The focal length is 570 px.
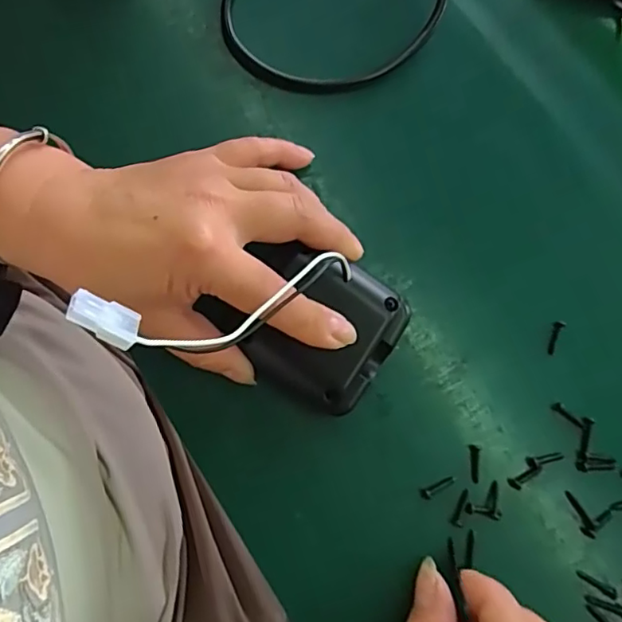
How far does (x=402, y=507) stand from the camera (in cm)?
28.6

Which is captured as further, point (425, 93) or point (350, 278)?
point (425, 93)

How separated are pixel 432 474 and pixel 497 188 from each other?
0.147m

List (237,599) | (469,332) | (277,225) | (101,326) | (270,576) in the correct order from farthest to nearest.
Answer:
(237,599) → (469,332) → (270,576) → (277,225) → (101,326)

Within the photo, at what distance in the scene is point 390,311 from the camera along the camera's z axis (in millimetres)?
267

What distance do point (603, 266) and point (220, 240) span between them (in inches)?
7.87

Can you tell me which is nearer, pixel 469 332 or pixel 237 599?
pixel 469 332

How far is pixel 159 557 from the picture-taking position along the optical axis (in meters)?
0.394

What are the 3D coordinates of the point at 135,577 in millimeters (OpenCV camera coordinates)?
(-111, 162, 369)

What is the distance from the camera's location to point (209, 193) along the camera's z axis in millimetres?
230

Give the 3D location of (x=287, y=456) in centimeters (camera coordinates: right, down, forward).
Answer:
(-1.3, 6.6, 27.9)

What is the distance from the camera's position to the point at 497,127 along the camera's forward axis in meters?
0.313

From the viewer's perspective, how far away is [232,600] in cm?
42.5

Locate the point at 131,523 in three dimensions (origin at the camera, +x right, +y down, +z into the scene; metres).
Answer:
(-0.116, 0.132, 0.370)

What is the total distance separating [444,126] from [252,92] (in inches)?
4.09

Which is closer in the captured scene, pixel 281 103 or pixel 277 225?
pixel 277 225

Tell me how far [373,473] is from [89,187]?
0.601 feet

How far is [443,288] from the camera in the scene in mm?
303

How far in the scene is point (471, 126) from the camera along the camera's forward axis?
1.016 ft

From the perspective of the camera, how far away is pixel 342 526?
0.281m

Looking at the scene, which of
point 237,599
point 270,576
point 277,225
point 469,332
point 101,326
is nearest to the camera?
point 101,326

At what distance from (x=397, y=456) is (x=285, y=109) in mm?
183

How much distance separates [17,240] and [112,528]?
206 mm
